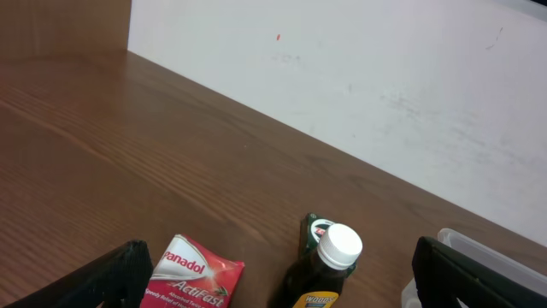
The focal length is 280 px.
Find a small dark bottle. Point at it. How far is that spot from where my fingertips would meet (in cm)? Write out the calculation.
Where the fingertips would meet: pixel (272, 253), depth ≈ 9.5 cm
Small dark bottle: pixel (310, 287), depth ≈ 21.7 cm
Ahead = object depth − fingertip depth = 21.7 − 9.5 = 12.2 cm
Right of the fingertips ≈ 2.8 cm
Down from the fingertips ≈ 7.1 cm
Total distance = √(ahead² + right² + down²) = √(12.2² + 2.8² + 7.1²) = 14.4 cm
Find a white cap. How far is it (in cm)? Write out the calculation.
Location: (340, 244)
Edges: (326, 264), (352, 229)
Span in pixels = √((352 − 326)² + (264 − 229)²) = 44 px
Real span ≈ 3.4 cm
Distance from the camera = focal length × real span / span in pixels = 280 × 3.4 / 44 = 21.6 cm
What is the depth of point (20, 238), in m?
0.23
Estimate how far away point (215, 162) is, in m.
0.42
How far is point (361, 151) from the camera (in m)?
0.60
